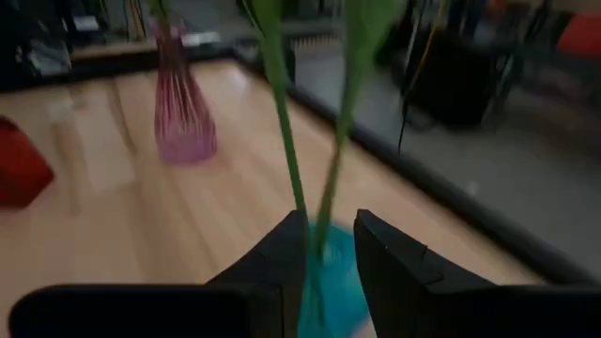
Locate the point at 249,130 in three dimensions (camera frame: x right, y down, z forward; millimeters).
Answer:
(-74, -55, 418)

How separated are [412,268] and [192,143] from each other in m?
0.319

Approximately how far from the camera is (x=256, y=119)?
44.0cm

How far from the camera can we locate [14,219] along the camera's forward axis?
0.271m

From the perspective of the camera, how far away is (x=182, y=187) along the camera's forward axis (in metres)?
0.319

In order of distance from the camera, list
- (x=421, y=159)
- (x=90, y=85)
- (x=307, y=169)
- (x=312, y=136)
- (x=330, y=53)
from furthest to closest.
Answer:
(x=330, y=53) → (x=421, y=159) → (x=90, y=85) → (x=312, y=136) → (x=307, y=169)

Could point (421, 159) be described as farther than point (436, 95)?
No

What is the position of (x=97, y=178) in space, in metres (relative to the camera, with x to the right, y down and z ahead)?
(-0.218, 0.009, 0.321)

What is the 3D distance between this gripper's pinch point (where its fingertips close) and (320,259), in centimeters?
5.0

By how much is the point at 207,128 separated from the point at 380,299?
31.0 centimetres

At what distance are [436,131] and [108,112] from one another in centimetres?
206.3

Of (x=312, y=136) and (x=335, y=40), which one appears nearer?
(x=312, y=136)

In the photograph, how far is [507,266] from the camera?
266 mm

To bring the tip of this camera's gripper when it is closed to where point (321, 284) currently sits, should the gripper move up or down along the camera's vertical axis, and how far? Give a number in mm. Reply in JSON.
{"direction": "down", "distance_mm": 37}

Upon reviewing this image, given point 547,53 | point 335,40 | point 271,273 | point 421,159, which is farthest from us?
point 335,40

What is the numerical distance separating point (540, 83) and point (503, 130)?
0.541m

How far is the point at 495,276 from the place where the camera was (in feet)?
0.844

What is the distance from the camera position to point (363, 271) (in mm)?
91

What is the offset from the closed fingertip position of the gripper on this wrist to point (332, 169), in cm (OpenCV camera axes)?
(0.4, -1.9, 3.6)

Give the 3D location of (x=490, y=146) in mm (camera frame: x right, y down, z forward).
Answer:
(1239, -156, 2001)

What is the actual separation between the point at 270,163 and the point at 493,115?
253.0 centimetres

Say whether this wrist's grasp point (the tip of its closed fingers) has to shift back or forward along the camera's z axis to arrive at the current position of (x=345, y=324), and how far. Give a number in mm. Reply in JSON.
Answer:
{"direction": "forward", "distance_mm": 41}

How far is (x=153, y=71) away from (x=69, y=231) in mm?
379

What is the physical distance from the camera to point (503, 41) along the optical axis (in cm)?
204.4

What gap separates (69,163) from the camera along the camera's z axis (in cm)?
33.7

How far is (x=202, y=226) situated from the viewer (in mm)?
280

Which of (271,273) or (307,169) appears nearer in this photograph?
(271,273)
